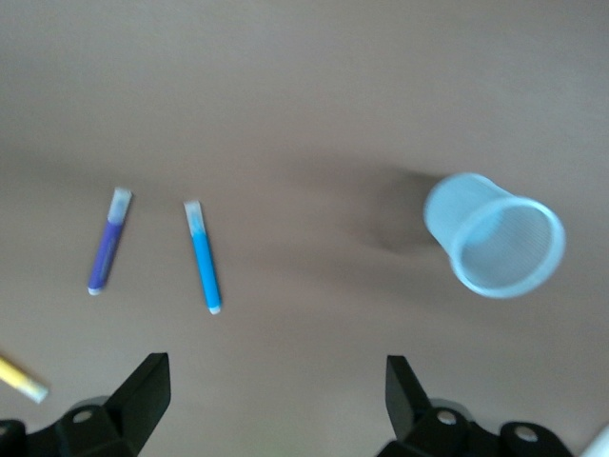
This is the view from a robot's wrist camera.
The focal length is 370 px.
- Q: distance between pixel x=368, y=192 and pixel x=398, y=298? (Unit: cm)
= 13.6
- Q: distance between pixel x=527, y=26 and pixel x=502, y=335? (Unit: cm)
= 34.3
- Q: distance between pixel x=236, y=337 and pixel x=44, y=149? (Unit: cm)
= 29.1
